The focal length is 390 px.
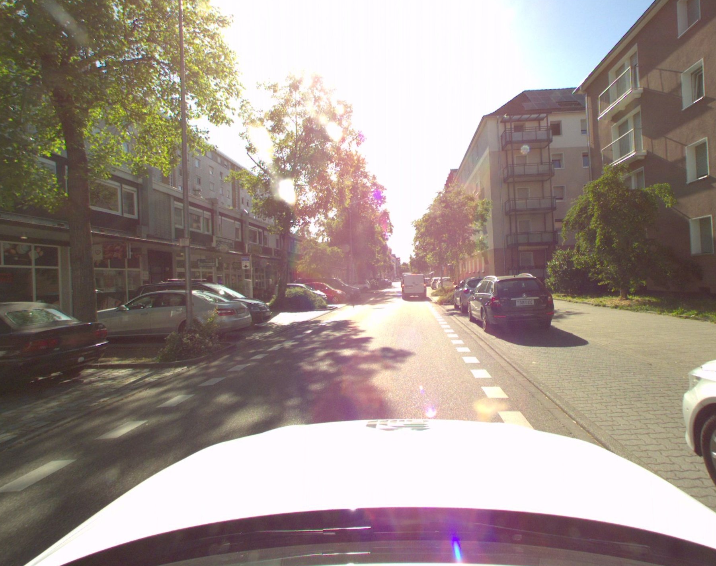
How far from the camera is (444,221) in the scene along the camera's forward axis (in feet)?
71.4

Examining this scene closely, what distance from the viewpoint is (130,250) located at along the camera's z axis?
1765cm

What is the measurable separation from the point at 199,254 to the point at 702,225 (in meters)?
25.7

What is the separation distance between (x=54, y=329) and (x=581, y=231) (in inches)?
731

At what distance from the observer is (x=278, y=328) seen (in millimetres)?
14111

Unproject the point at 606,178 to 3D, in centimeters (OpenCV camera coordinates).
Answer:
(950, -391, 1382)

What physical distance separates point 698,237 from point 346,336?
1391 centimetres

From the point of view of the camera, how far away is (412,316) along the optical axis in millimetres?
15325

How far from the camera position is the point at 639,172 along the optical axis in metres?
17.1

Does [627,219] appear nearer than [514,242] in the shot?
Yes

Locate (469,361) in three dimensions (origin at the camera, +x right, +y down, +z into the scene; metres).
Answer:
(2.06, 1.41, 6.90)

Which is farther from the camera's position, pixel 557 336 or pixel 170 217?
pixel 170 217

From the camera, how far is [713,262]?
41.6 ft

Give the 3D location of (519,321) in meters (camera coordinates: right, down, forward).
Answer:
(4.01, 0.93, 9.21)

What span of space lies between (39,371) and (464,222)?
1898 centimetres

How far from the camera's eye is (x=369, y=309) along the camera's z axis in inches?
817

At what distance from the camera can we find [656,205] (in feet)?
51.0

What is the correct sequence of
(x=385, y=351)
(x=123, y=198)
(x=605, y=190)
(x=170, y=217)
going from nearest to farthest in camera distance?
(x=385, y=351), (x=605, y=190), (x=123, y=198), (x=170, y=217)

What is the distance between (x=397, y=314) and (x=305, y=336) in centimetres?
592

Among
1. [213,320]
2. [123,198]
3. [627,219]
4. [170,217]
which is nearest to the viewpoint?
[213,320]

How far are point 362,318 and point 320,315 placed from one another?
380cm

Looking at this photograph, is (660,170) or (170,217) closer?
(660,170)

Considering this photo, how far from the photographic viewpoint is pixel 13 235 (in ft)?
45.6
